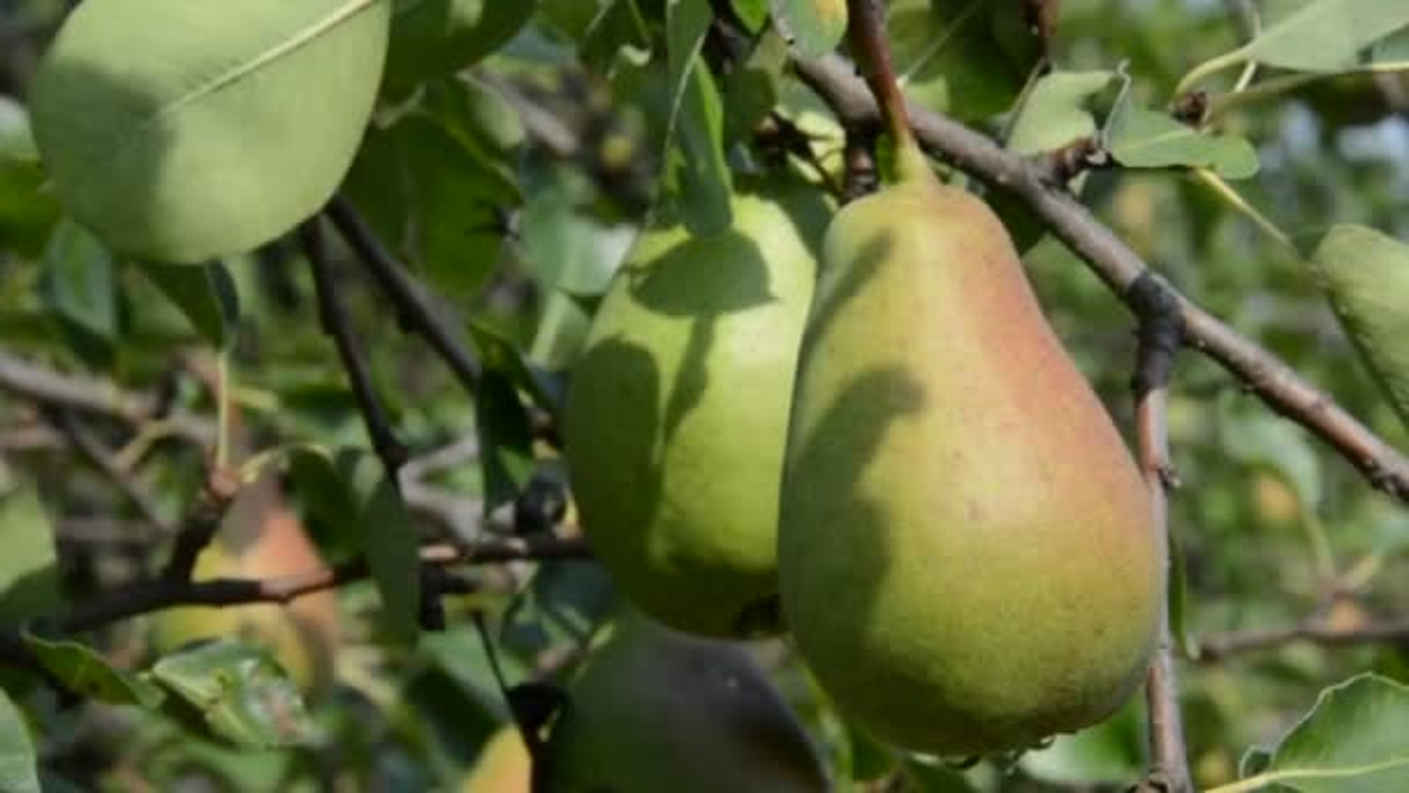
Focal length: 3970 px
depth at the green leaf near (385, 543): 80.0 cm
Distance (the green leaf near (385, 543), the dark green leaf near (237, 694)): 4.5 cm
